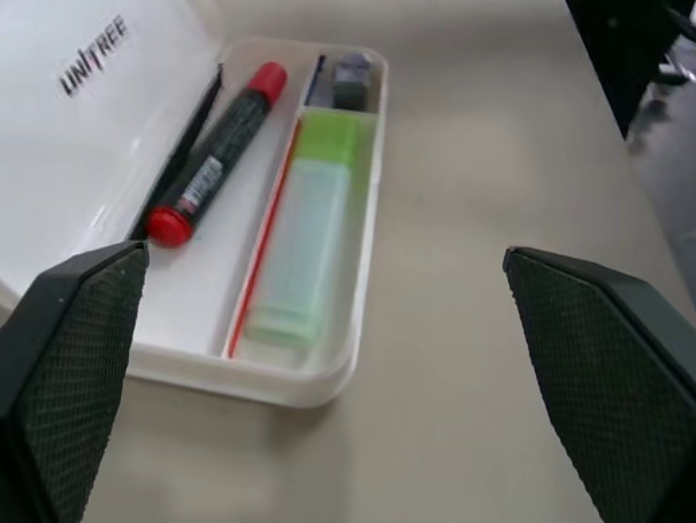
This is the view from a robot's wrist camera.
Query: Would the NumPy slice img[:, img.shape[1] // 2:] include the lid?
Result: No
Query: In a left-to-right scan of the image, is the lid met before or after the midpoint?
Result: Before
